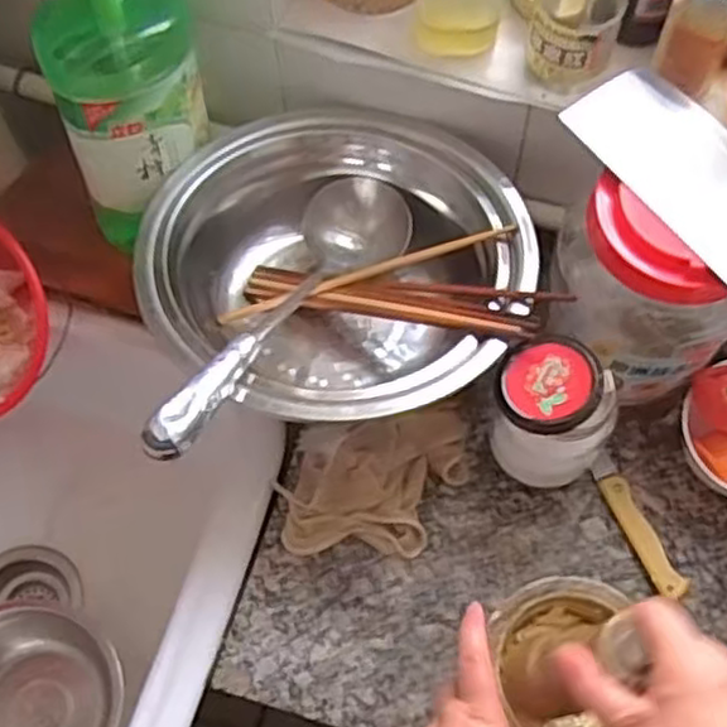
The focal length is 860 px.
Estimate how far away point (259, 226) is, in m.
0.570
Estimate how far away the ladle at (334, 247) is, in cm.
59.1
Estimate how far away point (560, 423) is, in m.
0.572
